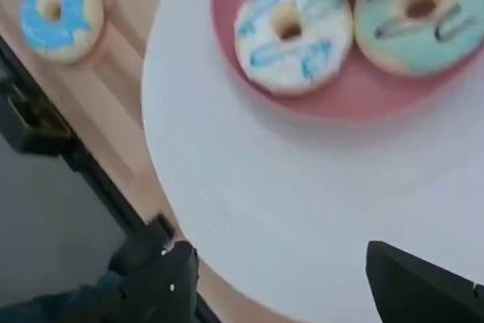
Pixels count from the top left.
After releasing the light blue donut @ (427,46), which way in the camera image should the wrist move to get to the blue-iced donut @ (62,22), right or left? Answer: left
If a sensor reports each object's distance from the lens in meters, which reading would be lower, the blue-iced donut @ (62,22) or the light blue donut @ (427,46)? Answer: the light blue donut
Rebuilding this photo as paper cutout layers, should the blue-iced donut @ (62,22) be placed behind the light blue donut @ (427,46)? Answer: yes
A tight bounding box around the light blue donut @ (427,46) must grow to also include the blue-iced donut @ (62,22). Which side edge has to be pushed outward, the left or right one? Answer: left
